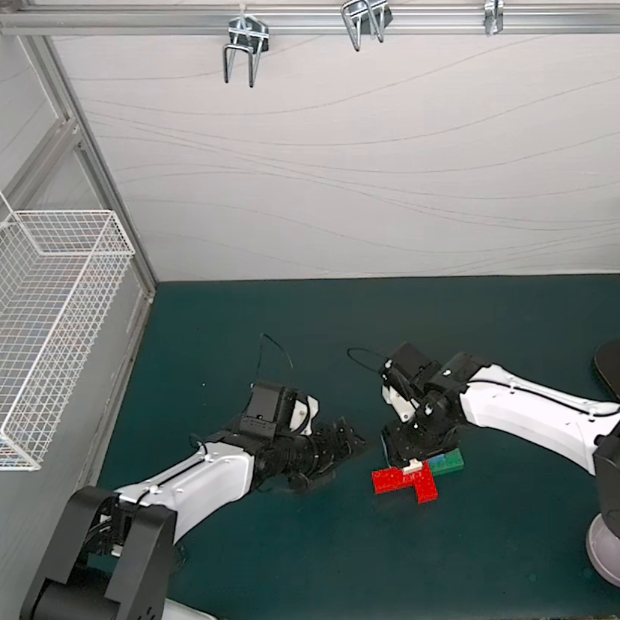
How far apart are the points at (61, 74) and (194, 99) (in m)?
0.205
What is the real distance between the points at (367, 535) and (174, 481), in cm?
43.5
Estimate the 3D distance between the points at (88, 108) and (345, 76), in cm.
44.9
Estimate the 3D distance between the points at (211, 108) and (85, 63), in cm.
20.1
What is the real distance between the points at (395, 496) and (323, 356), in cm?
27.0
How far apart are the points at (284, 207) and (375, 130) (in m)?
0.247
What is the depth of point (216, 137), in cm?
99.4
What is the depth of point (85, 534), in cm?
45.7
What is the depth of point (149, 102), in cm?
94.1
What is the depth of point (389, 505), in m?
0.908
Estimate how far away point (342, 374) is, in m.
0.840
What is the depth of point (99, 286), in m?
0.739
